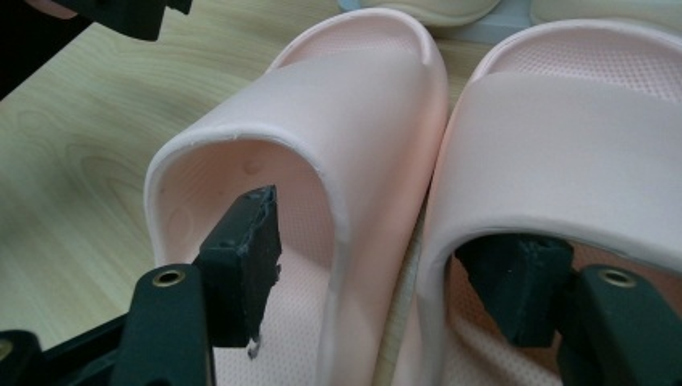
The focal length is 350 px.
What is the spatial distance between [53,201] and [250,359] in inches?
7.63

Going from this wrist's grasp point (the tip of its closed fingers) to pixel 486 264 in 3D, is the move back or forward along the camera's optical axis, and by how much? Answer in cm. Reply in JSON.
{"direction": "back", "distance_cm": 2.9}

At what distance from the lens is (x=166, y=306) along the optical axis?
61mm

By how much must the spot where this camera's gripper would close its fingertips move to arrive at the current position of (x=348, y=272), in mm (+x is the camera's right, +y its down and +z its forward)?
(-7, 14, -22)

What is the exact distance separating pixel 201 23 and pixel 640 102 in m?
0.315

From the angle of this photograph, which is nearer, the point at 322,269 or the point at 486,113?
the point at 486,113

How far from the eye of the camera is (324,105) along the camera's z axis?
0.115 m

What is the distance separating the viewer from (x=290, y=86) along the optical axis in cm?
10.5

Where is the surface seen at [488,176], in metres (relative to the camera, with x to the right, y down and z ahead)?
(0.033, -0.004, 0.078)

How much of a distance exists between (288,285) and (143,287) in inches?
3.89

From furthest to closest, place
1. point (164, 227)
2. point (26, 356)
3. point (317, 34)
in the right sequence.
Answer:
point (317, 34)
point (164, 227)
point (26, 356)

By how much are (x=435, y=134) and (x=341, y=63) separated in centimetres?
5.4

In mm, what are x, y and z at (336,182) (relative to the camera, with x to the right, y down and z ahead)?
(-1, -2, 82)

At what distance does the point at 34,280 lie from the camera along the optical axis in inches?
8.06

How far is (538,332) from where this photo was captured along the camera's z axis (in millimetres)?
72

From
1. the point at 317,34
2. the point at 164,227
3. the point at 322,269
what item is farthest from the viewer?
the point at 317,34

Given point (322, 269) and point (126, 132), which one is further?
point (126, 132)

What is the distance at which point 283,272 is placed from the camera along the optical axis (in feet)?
0.537

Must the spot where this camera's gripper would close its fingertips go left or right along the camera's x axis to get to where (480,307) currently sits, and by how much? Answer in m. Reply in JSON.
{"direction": "right", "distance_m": 0.037}

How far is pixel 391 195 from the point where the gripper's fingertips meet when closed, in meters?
0.010

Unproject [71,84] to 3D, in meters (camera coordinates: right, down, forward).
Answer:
(-0.242, -0.097, 0.312)

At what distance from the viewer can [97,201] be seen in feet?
0.735

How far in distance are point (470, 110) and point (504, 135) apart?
0.097 ft

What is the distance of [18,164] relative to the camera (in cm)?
26.9

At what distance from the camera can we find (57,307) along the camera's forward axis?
190mm

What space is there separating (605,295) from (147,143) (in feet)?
0.845

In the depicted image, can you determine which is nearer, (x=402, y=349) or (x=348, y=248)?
(x=348, y=248)
